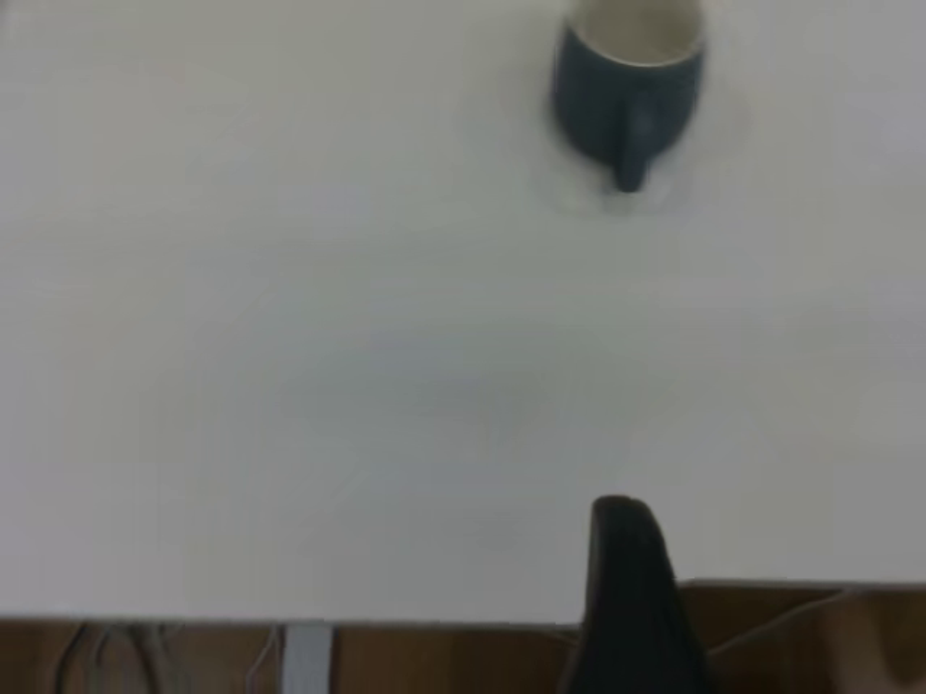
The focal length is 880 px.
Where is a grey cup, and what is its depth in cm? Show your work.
Pixel: (625, 88)
Edges: (550, 96), (698, 96)
Span in pixels = 698 − 550 = 148 px
Real span ≈ 9.1 cm
Distance from the camera = focal length × real span ÷ span in pixels = 880 × 9.1 ÷ 148 = 54.1 cm
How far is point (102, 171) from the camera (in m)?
0.573
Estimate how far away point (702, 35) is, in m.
0.509
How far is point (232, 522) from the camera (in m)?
0.478
